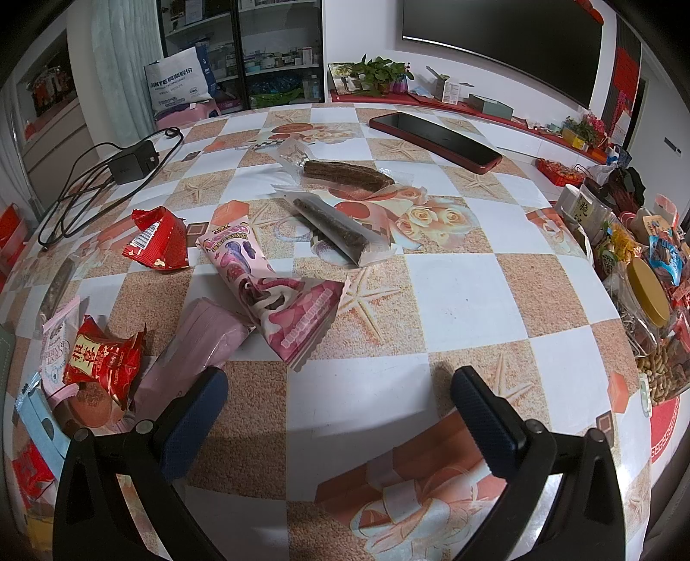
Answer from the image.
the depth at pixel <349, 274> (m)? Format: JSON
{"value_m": 0.142}
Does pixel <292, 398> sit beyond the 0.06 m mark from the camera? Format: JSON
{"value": true}
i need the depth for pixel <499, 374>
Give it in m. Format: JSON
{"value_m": 0.108}
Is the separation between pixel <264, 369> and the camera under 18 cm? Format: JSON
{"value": true}
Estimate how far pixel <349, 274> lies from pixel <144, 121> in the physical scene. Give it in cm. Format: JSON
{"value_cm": 146.9}
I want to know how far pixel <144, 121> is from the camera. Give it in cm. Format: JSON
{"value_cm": 83.7}
